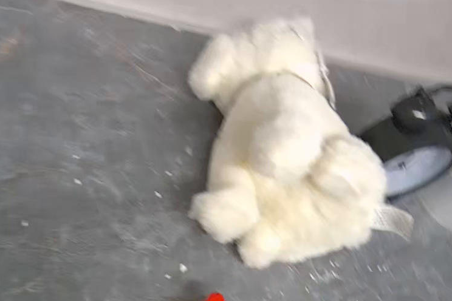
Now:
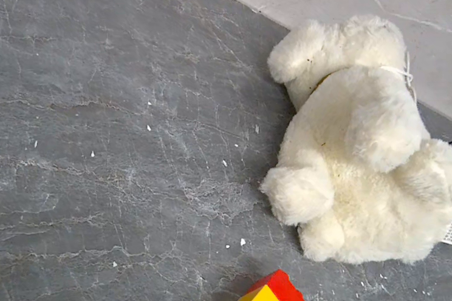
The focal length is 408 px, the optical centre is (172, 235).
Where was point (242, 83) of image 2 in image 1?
[169, 108]
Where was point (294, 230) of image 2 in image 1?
[233, 245]
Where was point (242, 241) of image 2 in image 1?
[182, 268]
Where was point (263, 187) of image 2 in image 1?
[191, 214]
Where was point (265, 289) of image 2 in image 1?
out of view
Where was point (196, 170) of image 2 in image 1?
[129, 210]
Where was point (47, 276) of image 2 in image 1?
out of view
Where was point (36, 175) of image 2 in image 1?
out of view
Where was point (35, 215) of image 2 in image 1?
out of view
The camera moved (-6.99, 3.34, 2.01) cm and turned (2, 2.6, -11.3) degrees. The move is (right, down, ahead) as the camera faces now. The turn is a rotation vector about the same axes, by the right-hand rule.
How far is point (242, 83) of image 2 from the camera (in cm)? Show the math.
Same point in image 1: (169, 108)
Lens distortion: small, but non-square pixels can throw off triangulation
Estimated depth ≈ 41.4 cm
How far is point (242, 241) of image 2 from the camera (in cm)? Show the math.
Same point in image 1: (182, 268)
Lens distortion: small
Corrected for the turn = (182, 268) rotated by (-2, -2.6, 11.3) degrees = (156, 282)
Parallax in x = 156 - 242 = -86 px
Pixels from centre = 156 - 172 = -16 px
Depth = (focal length * move right - pixels from centre * move ahead) / parallax = (408 * (-6.99) - (-16) * 2.01) / (-86) = (-2851.92 - (-32.16)) / (-86) = -2819.76 / (-86) = 32.8 cm
